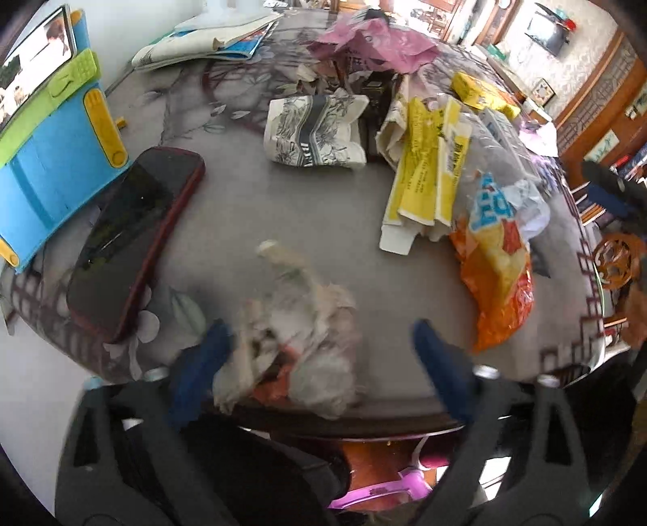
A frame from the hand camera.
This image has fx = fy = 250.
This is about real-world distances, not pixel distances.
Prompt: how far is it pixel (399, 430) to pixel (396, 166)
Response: About 20.2 centimetres.

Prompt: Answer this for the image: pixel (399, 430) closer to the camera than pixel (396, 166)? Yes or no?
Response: Yes.

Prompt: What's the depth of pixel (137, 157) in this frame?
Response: About 17.6 centimetres.

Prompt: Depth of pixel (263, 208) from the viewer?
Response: About 18.1 centimetres.

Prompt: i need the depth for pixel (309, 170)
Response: About 20.1 centimetres.

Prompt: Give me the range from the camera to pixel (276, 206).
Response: About 18.3 centimetres.

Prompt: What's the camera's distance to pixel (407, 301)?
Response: About 16.7 centimetres.

